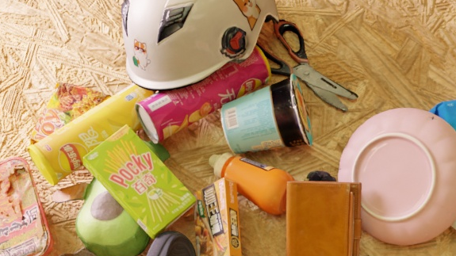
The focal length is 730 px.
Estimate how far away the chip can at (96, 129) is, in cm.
114.3
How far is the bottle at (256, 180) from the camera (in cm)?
109.6
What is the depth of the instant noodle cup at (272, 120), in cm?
110.4
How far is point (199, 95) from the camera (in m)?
1.094
